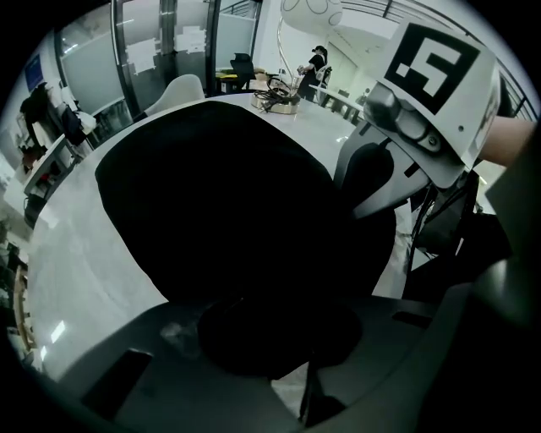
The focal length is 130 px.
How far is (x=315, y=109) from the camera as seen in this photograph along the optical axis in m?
0.395

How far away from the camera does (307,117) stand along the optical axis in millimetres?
314

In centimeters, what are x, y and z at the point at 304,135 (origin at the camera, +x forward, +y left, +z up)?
(24.9, -6.8, 17.6)

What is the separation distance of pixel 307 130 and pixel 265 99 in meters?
0.159

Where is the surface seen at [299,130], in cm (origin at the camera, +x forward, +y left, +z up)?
(25.8, -6.0, 19.5)

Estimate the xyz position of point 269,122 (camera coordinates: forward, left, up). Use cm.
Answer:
(25.0, 0.9, 21.1)

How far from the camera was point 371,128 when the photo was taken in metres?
0.093

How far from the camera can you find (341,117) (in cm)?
42.0

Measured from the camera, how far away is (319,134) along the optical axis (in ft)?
0.882

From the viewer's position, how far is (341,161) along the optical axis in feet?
0.432

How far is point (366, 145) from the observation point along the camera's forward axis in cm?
10.0

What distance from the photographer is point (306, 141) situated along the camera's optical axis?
0.778 feet

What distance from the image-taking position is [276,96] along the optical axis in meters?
0.278
